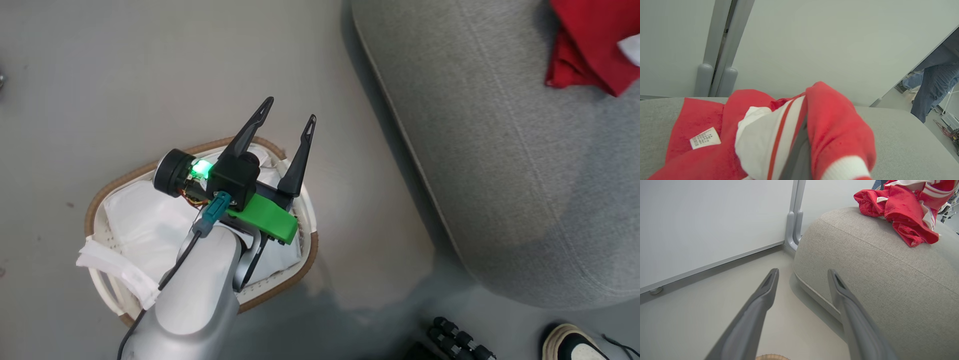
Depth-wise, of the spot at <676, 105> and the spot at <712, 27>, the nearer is the spot at <676, 105>.
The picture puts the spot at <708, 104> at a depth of 7.6 in.
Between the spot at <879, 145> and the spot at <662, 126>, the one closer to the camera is the spot at <662, 126>.
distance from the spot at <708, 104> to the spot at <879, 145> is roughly 15.0 in
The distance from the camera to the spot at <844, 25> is 21.7 in.
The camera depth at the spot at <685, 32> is 16.6 in.
